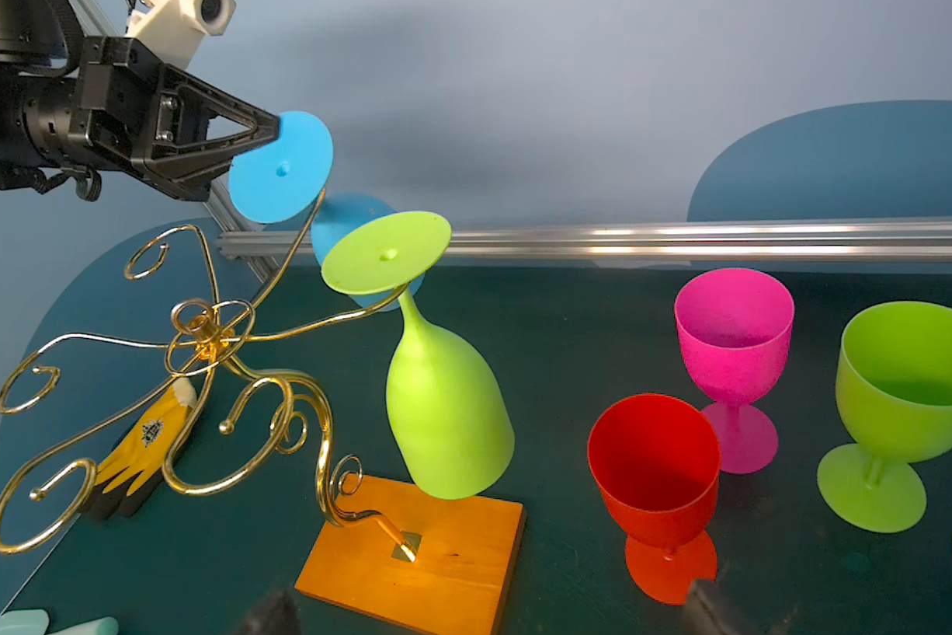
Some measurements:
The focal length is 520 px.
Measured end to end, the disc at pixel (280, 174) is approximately 7.5 cm.
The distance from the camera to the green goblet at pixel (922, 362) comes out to 37.0 cm.
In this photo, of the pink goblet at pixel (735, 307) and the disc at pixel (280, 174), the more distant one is the pink goblet.
